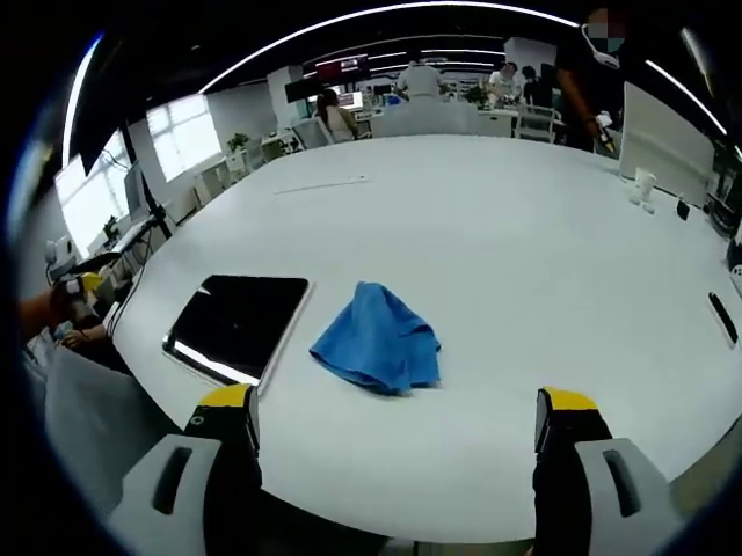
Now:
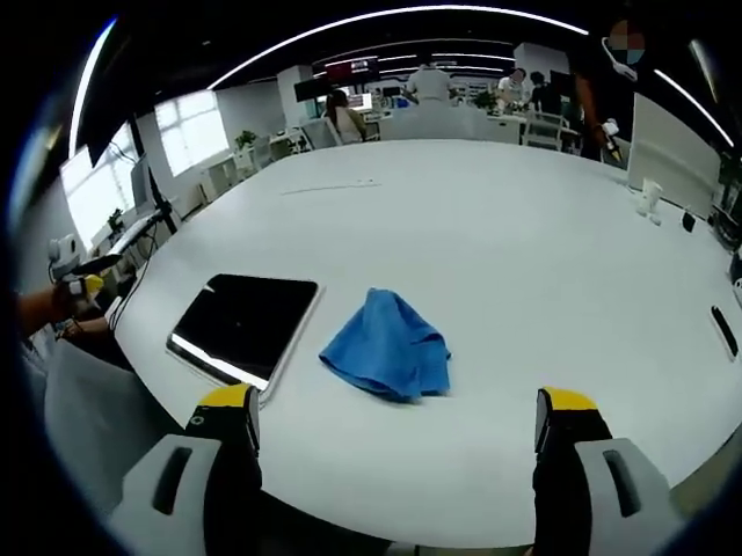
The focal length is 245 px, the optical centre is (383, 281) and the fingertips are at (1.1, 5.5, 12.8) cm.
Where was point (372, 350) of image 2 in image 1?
[360, 344]
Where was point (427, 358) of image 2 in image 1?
[416, 350]
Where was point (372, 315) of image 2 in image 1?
[361, 310]
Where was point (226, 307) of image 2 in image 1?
[220, 308]
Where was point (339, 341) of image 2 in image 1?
[328, 336]
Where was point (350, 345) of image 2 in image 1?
[339, 341]
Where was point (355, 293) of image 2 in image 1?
[344, 288]
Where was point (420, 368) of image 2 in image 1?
[408, 361]
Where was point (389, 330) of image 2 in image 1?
[377, 323]
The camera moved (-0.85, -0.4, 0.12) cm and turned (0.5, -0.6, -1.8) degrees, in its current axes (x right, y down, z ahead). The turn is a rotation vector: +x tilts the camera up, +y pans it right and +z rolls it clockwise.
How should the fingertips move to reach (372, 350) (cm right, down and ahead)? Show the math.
Match in image 1: (360, 344)
Lens distortion: too large to triangulate
Estimated depth: about 18.7 cm
Right of the camera = (x - centre x) * depth / focal length = (372 - 383) * 18.7 / 245 = -0.8 cm
Down from the camera = (y - centre y) * depth / focal length = (350 - 281) * 18.7 / 245 = 5.3 cm
Offset = (right, down, depth) - fingertips = (-0.8, 5.3, 18.7) - (1.1, 5.5, 12.8) = (-1.9, -0.2, 5.9) cm
Would the fingertips close on that exact spot? no
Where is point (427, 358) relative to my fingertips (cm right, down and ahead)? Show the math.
Match in image 1: (416, 350)
Lens distortion: small
With the camera's turn undone = (416, 350) rotated by (-0.5, 0.6, 1.8) degrees = (416, 353)
Disparity in x = 416 - 427 = -11 px
Pixels from centre = 416 - 383 = 33 px
Depth = (focal length * move right - pixels from centre * move ahead) / disparity = (245 * (-0.85) - 33 * 0.12) / (-11) = (-208.25 - 3.96) / (-11) = -212.21 / (-11) = 19.3 cm
Right of the camera: about 3.6 cm
Down from the camera: about 6.4 cm
Offset = (right, down, depth) - fingertips = (3.6, 6.4, 19.3) - (1.1, 5.5, 12.8) = (2.5, 0.9, 6.5) cm
Would the fingertips close on that exact spot? no
